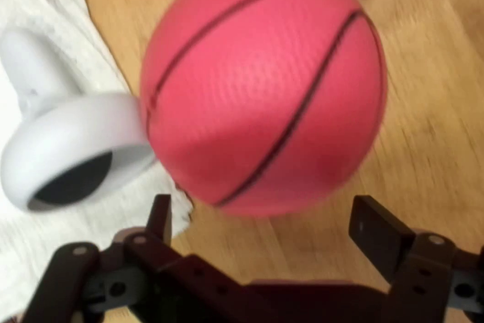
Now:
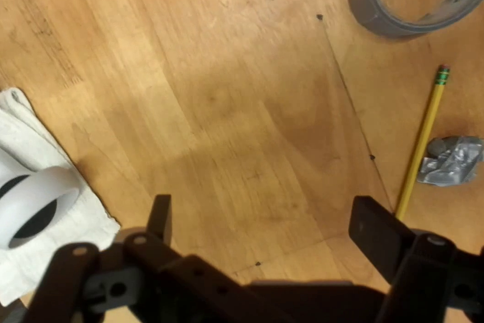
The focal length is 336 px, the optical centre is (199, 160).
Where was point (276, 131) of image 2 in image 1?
[471, 53]
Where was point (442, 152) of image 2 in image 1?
out of view
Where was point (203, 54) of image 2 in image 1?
out of view
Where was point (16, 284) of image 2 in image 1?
[19, 289]
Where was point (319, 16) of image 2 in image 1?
out of view
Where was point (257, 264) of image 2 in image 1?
hidden
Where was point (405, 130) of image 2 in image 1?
out of view
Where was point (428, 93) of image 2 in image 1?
out of view
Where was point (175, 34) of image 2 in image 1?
out of view
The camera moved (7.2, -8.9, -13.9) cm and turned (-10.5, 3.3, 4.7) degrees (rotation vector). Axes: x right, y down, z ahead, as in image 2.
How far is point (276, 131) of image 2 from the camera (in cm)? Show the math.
In image 1: (471, 53)
Lens distortion: small
With the camera's turn undone = (471, 53) rotated by (10.5, -3.3, -4.7) degrees = (449, -36)
Parallax in x = 449 - 276 = 173 px
Pixels from centre = 449 - 199 = 250 px
Depth = (focal length * move right - pixels from centre * move ahead) / parallax = (336 * 7.2 - 250 * (-13.9)) / 173 = (2419.2 - (-3475)) / 173 = 5894.2 / 173 = 34.1 cm
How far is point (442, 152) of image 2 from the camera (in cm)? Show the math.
In image 1: out of view, so can't triangulate
Depth: about 31.7 cm
